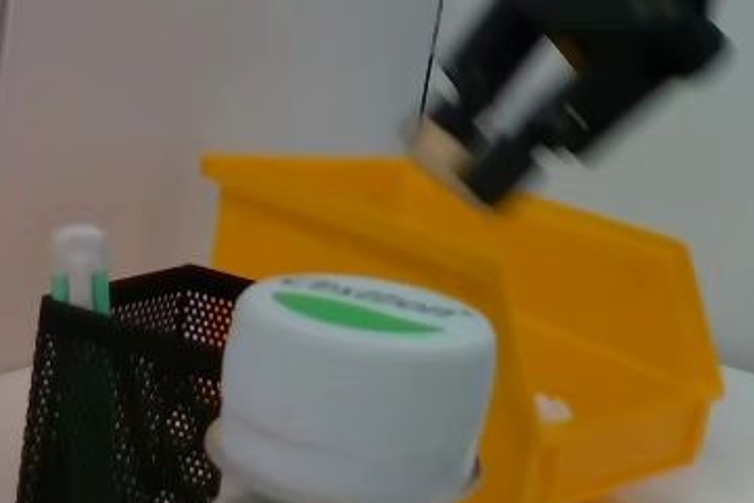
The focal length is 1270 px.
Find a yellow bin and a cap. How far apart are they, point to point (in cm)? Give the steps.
Yellow bin: at (608, 380), depth ~ 62.8 cm
Cap: at (358, 380), depth ~ 12.9 cm
Gap across the image ~ 9.6 cm
Depth gap = 62.8 - 12.9 = 49.9 cm
Total distance = sqrt(gap across the image**2 + depth gap**2) = sqrt(9.6**2 + 49.9**2) = 50.8 cm
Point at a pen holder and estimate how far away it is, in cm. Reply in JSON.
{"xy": [115, 478], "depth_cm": 36.3}
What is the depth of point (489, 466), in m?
0.502
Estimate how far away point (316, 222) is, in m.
0.524
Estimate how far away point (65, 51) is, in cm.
61.2
